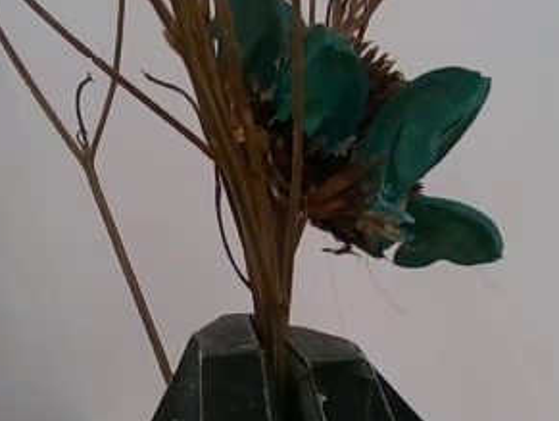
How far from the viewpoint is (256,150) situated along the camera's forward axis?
0.096 meters

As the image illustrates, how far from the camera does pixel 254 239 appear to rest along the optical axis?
95 mm

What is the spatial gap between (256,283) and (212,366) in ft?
0.059

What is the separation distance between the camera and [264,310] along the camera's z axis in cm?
9.2

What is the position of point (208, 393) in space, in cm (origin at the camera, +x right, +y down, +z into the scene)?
(-0.7, 1.8, 7.3)

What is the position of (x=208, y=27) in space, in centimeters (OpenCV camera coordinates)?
(-0.9, -2.2, 9.4)

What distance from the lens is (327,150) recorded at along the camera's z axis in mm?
99

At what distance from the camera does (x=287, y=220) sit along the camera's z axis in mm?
95

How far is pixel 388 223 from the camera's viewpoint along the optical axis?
0.099m

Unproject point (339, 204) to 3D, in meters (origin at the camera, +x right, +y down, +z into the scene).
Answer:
(0.007, -0.001, 0.098)

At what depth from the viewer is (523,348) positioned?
2.231 ft

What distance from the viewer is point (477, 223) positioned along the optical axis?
0.110 metres

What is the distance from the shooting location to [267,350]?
8.8cm
